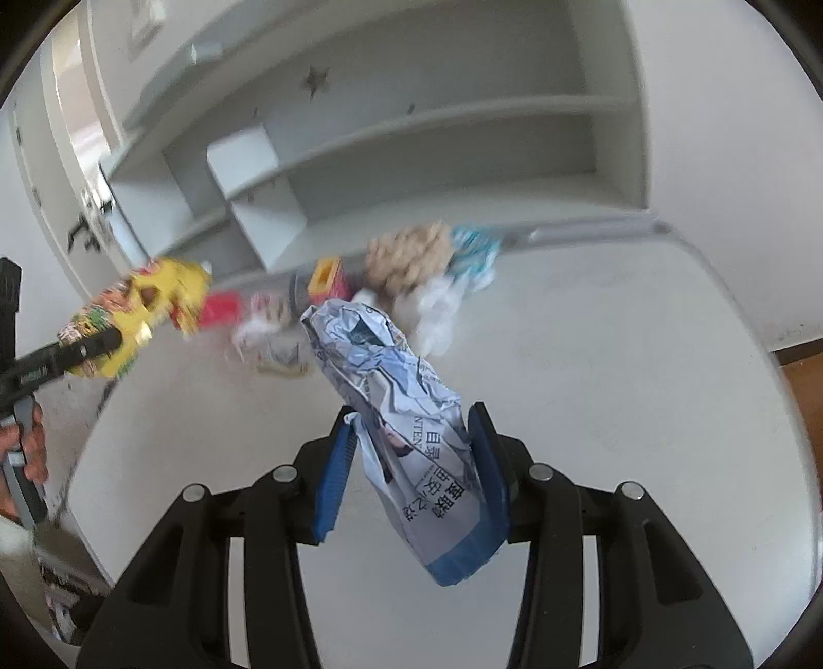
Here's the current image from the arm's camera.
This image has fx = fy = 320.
Input: If the arm slides the yellow biscuit pack to the right in the image, does that move it away from or toward the blue-and-white wrapper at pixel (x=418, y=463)?
Output: Toward
Input: If the photo is trimmed a little at a time from the bottom, which of the blue-and-white wrapper or the yellow biscuit pack gets cut off first?
Output: The blue-and-white wrapper
Input: Working up from the photo's lower edge, would the blue-and-white wrapper be met sooner than the yellow biscuit pack?
Output: Yes
Input: From the camera's angle, does the yellow biscuit pack head right if it's pushed away from the blue-and-white wrapper?
Output: No
